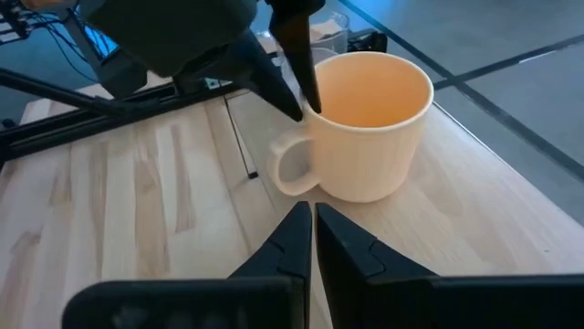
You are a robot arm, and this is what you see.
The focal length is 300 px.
The breadth of the cup at (363, 133) is about 8.3 centimetres.
The estimated depth of the handle from the camera is 20.0 centimetres.
From where the picture was taken, the cup at (363, 133) is about 18.3 centimetres away.
